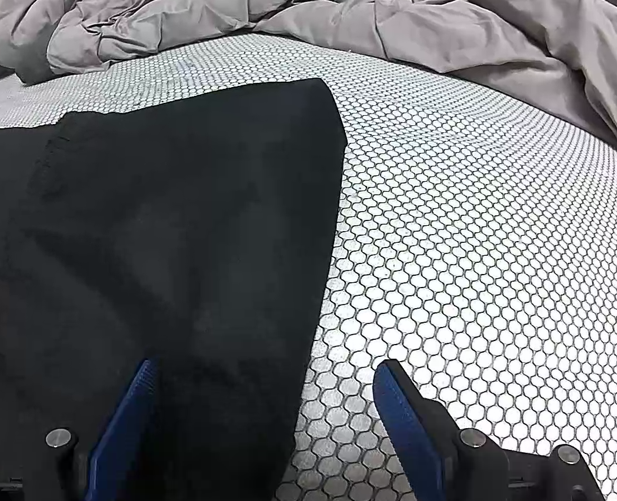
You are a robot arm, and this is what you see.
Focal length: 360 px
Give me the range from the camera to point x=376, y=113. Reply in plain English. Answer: The distance from the camera to point x=376, y=113 is 32.4cm.
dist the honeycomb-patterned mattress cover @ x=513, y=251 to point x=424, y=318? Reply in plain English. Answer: The straight-line distance between the honeycomb-patterned mattress cover @ x=513, y=251 and point x=424, y=318 is 9.3cm.
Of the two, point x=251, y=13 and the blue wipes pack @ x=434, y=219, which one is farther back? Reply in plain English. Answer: I don't see the blue wipes pack anywhere in the frame.
